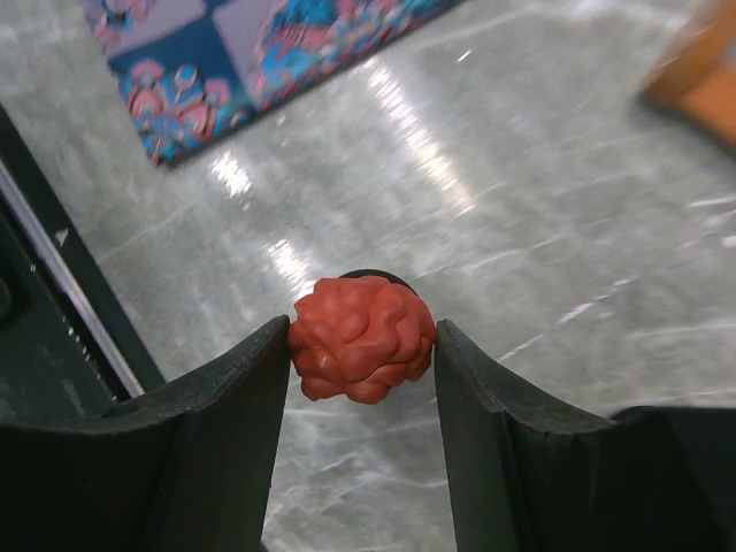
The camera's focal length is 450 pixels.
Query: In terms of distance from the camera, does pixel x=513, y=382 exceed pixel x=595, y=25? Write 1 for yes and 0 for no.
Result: 0
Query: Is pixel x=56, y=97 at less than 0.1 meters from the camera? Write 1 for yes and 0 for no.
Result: 0
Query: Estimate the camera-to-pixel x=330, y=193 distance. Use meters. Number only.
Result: 0.213
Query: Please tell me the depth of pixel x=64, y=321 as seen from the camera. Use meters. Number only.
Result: 0.225
